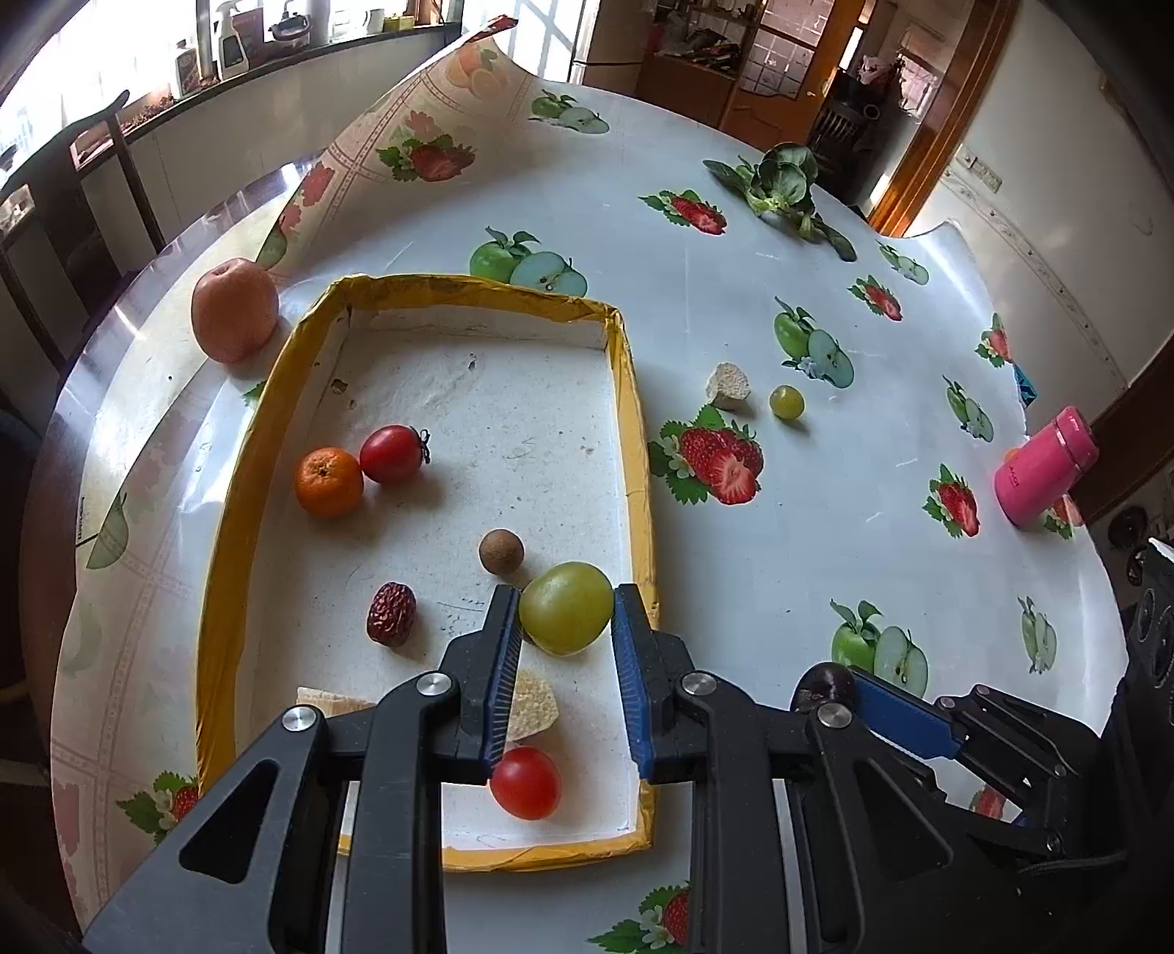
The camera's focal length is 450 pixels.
[request] Would the horizontal pixel coordinate of the centre be larger than that of the large apple at (234, 299)?
(a) no
(b) yes
[reply] (b)
[request] When passing the tomato at (527, 787) over to the large apple at (234, 299), does the object travel leftward in the photo?
(a) no
(b) yes
[reply] (b)
[request] If a second camera were placed far out along the first camera's view direction, facing back at it, which object would it see as more distant, the tomato at (527, 787) or the large apple at (234, 299)?
(a) the tomato
(b) the large apple
[reply] (a)
[request] Suppose both were swapped for identical balls at the same spots. Which ball would appear larger, the tomato at (527, 787) or the large apple at (234, 299)?
(a) the large apple
(b) the tomato
[reply] (b)
